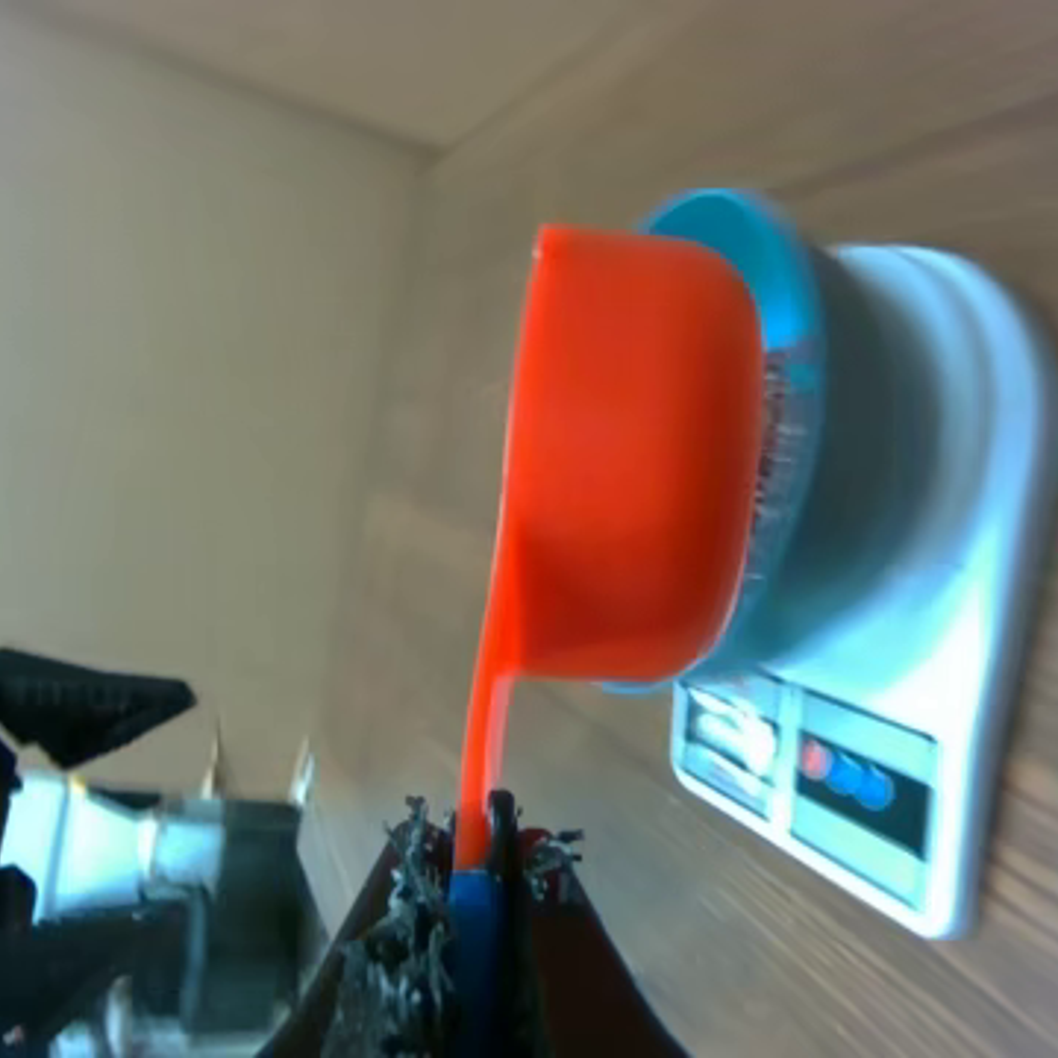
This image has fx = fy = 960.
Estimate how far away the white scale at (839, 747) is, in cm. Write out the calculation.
Real span ≈ 21.4 cm
Edges: (811, 866), (931, 251)
Span in the image = √((931 - 811)² + (866 - 251)²) = 627 px
Depth = focal length × real span / span in the image = 960 × 21.4 / 627 = 32.8 cm
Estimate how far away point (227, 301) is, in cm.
100.6
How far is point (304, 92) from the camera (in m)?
0.95
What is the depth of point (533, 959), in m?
0.07
